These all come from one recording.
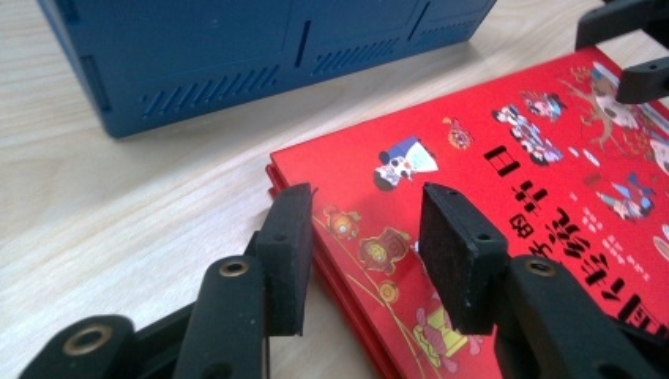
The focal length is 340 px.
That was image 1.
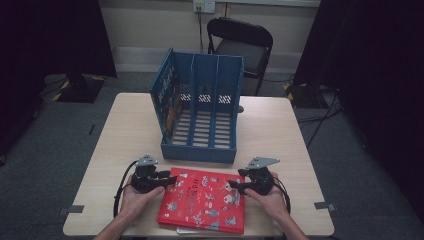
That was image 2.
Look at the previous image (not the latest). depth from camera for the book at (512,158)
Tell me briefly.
About 5.9 inches.

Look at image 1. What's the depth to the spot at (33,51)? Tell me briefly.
Its depth is about 5.7 inches.

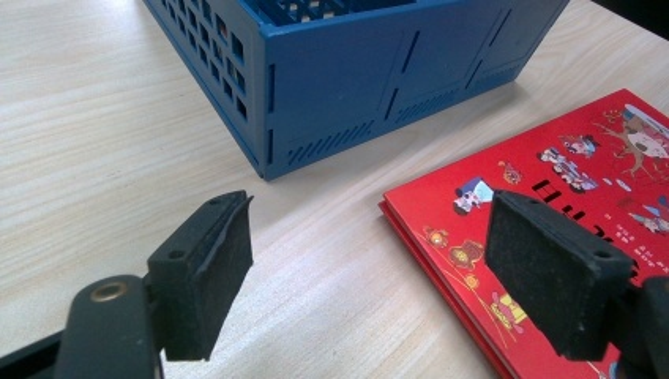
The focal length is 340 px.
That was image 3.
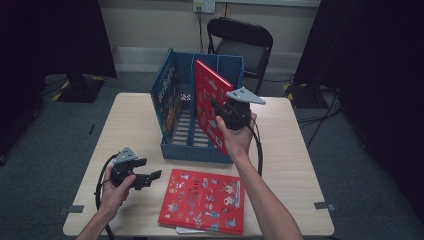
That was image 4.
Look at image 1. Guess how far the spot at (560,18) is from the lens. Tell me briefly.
Roughly 13.8 inches.

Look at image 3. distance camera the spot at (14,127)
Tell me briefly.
The spot at (14,127) sits about 7.4 inches away.

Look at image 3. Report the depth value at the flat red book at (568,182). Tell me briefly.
The depth is 8.1 inches.

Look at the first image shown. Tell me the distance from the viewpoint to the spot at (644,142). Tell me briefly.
Looks like 7.4 inches.

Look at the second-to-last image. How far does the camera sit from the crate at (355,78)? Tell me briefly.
That's 6.8 inches.

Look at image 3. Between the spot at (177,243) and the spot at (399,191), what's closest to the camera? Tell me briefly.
The closer one is the spot at (177,243).

